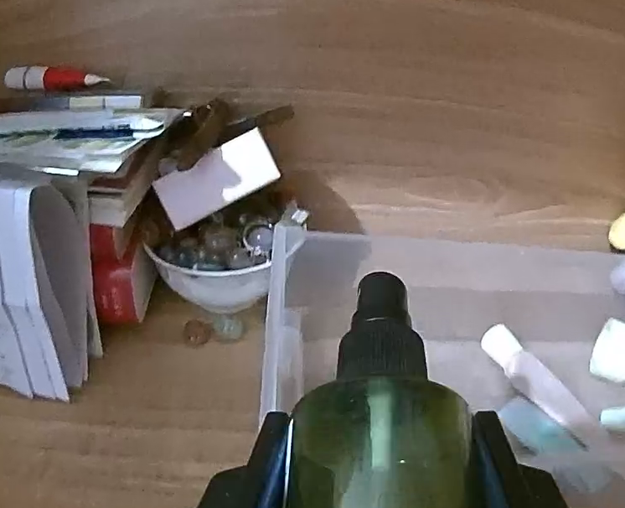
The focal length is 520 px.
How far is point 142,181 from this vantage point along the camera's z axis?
294 millimetres

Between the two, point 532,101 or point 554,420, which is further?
point 532,101

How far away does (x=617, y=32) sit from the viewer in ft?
1.065

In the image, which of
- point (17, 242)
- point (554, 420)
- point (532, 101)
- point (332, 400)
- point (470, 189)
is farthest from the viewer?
point (470, 189)

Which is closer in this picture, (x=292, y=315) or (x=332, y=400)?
(x=332, y=400)

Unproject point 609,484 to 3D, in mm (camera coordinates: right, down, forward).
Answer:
(129, 101, 183)

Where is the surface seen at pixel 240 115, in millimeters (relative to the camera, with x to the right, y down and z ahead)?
(-53, -99, 358)

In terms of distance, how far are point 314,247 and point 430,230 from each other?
0.153 m

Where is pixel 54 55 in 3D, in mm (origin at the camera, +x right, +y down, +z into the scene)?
(-190, -145, 321)

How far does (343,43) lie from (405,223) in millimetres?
153

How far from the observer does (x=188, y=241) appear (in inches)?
12.28

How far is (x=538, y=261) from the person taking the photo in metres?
0.301

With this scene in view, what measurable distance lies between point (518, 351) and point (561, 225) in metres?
0.174

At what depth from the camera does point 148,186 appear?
305mm

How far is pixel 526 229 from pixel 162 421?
1.076 feet

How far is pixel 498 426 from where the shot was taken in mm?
101

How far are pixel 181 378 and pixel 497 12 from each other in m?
0.324

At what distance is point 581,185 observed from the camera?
0.397 m

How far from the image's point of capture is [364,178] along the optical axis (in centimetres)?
38.8

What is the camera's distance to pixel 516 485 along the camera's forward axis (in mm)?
82

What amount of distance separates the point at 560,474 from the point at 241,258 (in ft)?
0.680

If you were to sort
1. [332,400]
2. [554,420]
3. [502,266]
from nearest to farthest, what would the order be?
1. [332,400]
2. [554,420]
3. [502,266]

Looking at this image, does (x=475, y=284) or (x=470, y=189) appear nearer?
(x=475, y=284)
